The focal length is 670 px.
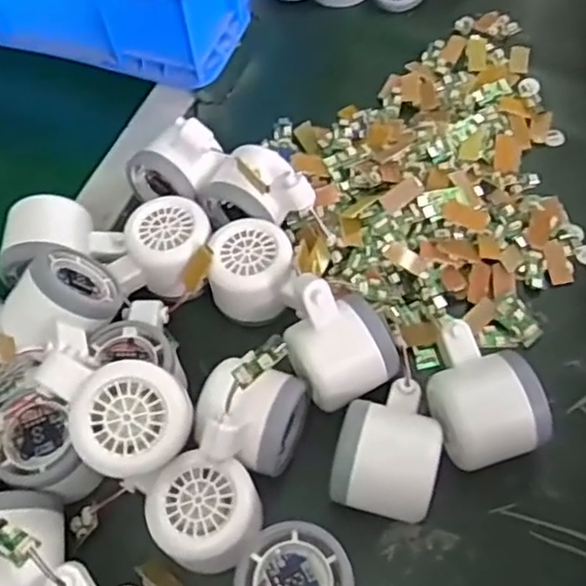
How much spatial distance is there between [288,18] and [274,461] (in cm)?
42.2

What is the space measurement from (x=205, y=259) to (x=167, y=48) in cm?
22.8

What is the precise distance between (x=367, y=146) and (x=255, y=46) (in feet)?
0.549

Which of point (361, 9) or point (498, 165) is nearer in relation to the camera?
point (498, 165)

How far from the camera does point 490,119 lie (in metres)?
0.526

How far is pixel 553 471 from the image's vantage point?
0.402 m

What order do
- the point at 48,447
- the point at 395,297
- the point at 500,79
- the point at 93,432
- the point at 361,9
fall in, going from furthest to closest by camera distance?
the point at 361,9 > the point at 500,79 > the point at 395,297 > the point at 48,447 > the point at 93,432

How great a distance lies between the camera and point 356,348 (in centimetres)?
39.5

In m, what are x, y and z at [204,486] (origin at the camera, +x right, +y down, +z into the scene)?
(-0.048, 0.104, 0.362)

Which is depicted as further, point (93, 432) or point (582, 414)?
point (582, 414)

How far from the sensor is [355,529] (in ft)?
1.299

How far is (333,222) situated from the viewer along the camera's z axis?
0.486 metres

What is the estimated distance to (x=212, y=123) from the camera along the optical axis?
0.562 m

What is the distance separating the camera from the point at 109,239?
1.555ft

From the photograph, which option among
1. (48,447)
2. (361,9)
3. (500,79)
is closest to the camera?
(48,447)

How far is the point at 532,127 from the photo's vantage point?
1.743 ft

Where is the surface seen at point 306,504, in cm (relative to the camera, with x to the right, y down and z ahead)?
(0.8, 12.6, 40.0)

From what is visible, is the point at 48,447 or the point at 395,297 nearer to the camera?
the point at 48,447

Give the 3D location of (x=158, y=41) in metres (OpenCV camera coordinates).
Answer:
(-0.112, -0.210, 0.556)

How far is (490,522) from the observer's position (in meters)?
0.390

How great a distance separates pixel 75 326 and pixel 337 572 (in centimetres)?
20.4

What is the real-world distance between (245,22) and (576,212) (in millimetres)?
335

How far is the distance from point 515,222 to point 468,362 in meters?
0.136
